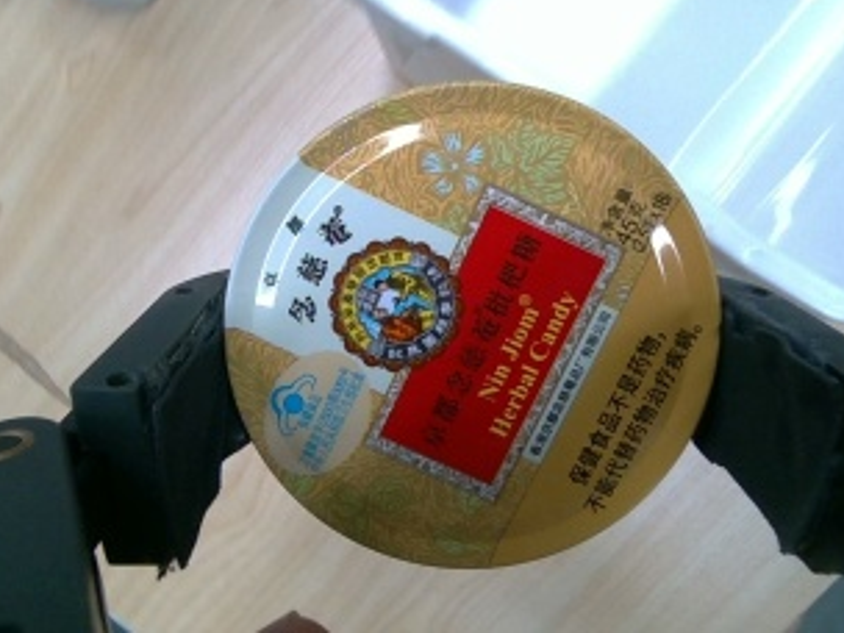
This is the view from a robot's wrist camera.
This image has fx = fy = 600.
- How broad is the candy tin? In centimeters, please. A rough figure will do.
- Somewhere near 7 cm.
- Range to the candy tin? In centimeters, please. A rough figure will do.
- 8 cm, roughly.
